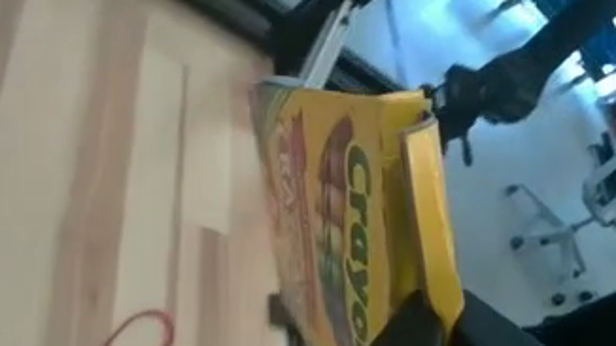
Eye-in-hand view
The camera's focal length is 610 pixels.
**Question:** The crayon box at (346,214) nearer to the lens than pixel (239,267)? Yes or no?
**Answer:** yes

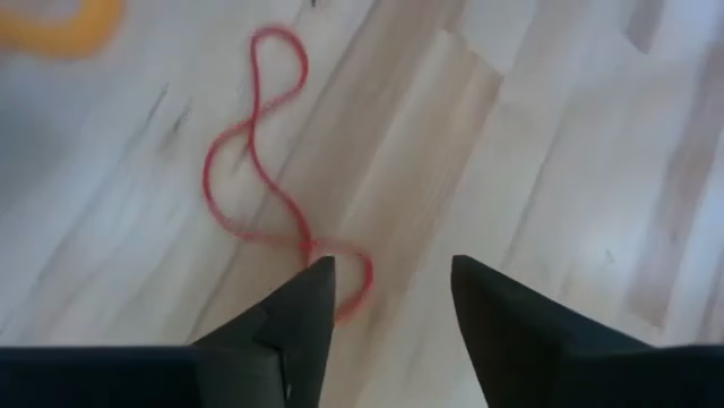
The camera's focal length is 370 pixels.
**Question:** Pixel (462,245) nearer to the lens than pixel (65,110)? Yes or no?
**Answer:** no

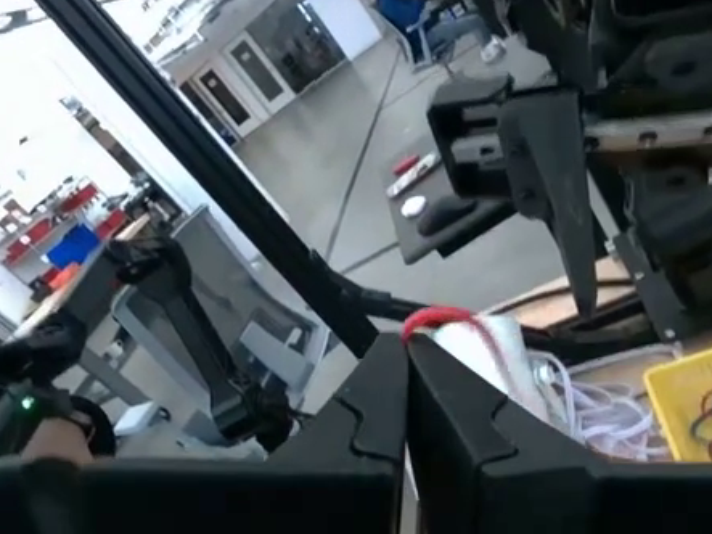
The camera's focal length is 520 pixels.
**Question:** Pixel (613,243) nearer to the lens than pixel (507,52)? Yes or no?
**Answer:** yes

